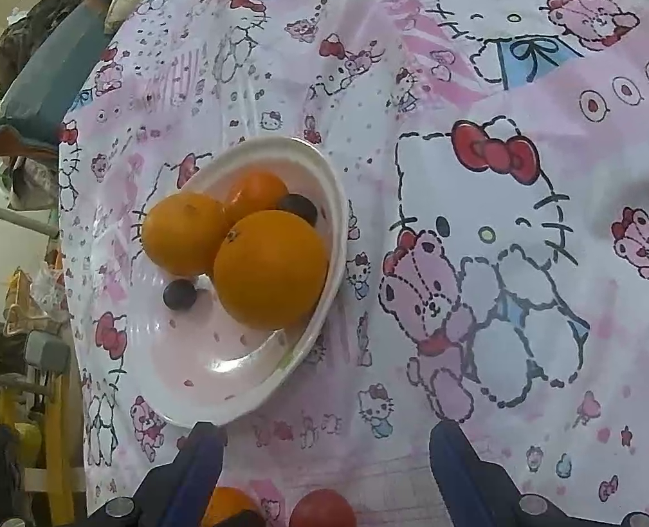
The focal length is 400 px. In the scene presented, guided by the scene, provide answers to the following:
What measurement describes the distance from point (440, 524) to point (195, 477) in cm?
10.8

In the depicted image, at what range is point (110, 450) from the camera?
0.263m

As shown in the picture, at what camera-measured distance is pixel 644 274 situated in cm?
12.2

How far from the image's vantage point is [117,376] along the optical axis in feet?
0.924

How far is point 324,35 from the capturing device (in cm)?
28.2

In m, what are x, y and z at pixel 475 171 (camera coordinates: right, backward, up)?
(0.070, -0.176, 0.046)

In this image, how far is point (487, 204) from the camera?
0.549 ft

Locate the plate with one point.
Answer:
[212, 394]

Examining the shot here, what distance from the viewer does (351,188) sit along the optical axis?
228 millimetres

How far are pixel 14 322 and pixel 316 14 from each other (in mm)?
2111

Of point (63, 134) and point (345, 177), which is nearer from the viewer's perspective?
point (345, 177)

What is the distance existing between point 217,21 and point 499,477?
501 millimetres

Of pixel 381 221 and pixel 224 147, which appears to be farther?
pixel 224 147

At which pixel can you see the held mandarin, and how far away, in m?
(224, 508), 0.177 m

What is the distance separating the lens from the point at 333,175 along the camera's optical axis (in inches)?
8.37

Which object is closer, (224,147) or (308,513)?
(308,513)

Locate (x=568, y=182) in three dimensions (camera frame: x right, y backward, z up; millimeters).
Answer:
(110, -155, 41)

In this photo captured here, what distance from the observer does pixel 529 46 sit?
7.08 inches

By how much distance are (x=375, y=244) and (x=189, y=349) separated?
15.5cm
